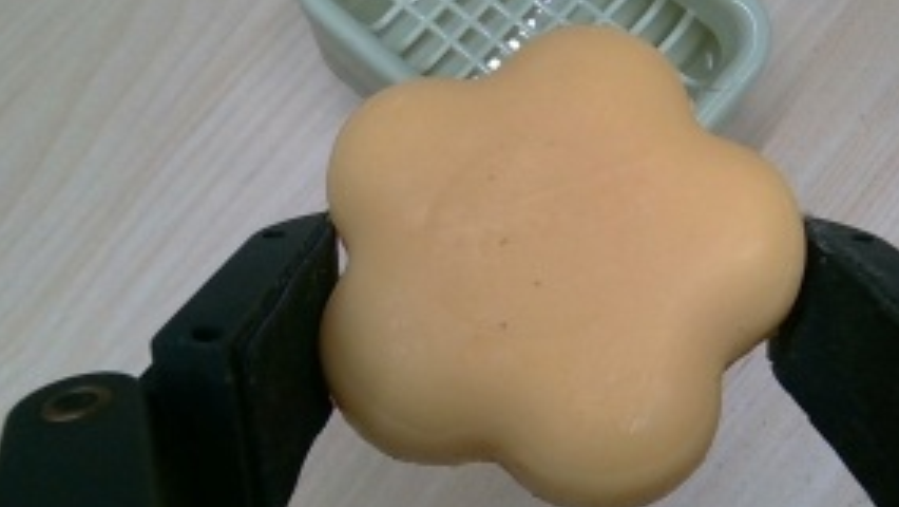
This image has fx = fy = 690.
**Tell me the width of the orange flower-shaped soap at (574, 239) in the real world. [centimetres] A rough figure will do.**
Something like 6 centimetres.

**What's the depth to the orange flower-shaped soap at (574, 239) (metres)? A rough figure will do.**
0.08 metres, roughly.

